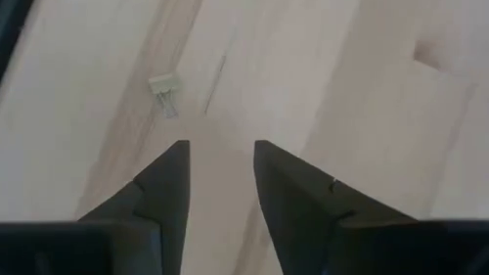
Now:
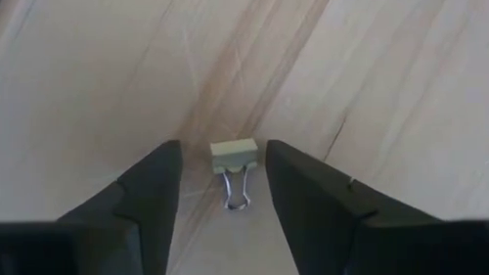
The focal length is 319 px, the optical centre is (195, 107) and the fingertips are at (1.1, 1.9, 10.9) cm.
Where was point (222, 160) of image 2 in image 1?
[157, 86]
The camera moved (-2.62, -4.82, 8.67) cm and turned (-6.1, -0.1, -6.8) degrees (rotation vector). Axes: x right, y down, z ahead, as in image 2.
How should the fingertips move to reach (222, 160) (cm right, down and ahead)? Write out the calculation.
In image 1: (157, 86)
Lens distortion: small
Without the rotation = (157, 86) rotated by (6.1, 0.1, 6.8) degrees = (162, 47)
Shift in y = 47 - 160 = -113 px
Pixels from centre = 47 - 107 = -60 px
Depth = (focal length * move down - pixels from centre * move ahead) / shift = (319 * (-4.82) - (-60) * 8.67) / (-113) = (-1537.58 - (-520.2)) / (-113) = -1017.38 / (-113) = 9.0 cm
Right of the camera = (x - centre x) * depth / focal length = (222 - 195) * 9.0 / 319 = 0.8 cm
Down from the camera = (y - centre y) * depth / focal length = (160 - 107) * 9.0 / 319 = 1.5 cm
Offset = (right, down, depth) - fingertips = (0.8, 1.5, 9.0) - (1.1, 1.9, 10.9) = (-0.3, -0.4, -1.9) cm
Between the fingers? yes
